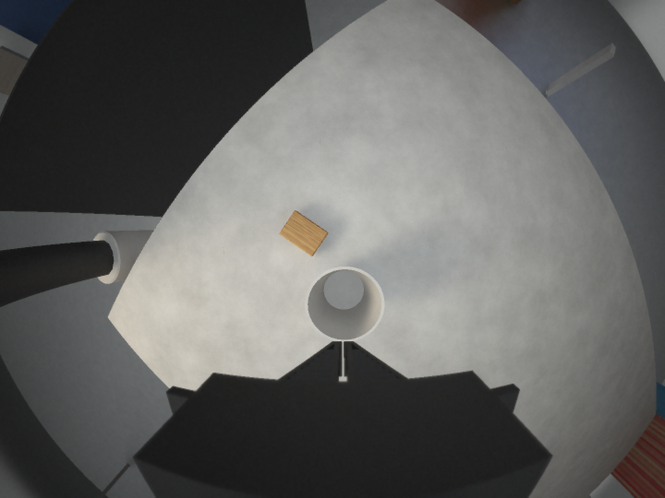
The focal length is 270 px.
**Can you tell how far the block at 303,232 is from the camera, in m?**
I'd estimate 0.32 meters.

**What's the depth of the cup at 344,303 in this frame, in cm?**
It's roughly 34 centimeters from the lens.

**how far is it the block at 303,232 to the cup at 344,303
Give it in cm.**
Around 11 centimeters, point to point.

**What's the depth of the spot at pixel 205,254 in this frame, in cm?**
The depth is 34 centimeters.

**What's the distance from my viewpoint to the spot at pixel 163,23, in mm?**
Roughly 314 millimeters.

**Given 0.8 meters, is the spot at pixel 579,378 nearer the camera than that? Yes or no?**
Yes.

